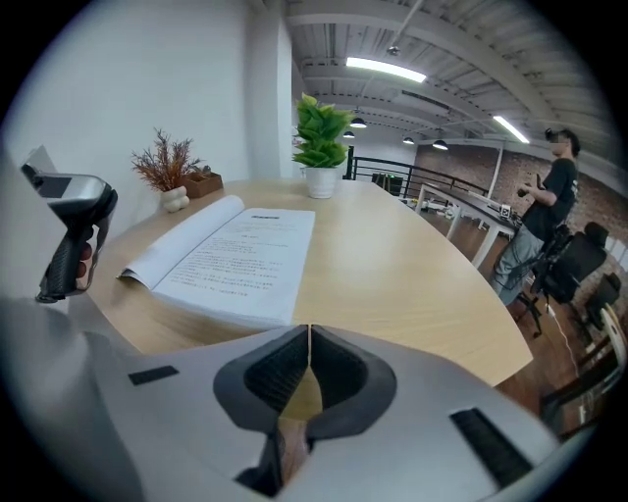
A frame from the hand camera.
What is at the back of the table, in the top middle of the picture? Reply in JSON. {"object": "green potted plant"}
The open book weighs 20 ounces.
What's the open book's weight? 20 ounces
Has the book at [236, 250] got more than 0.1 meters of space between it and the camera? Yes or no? yes
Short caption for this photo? Gripper facing an office table
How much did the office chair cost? Can't tell from the photo
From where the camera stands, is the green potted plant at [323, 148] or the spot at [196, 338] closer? the spot at [196, 338]
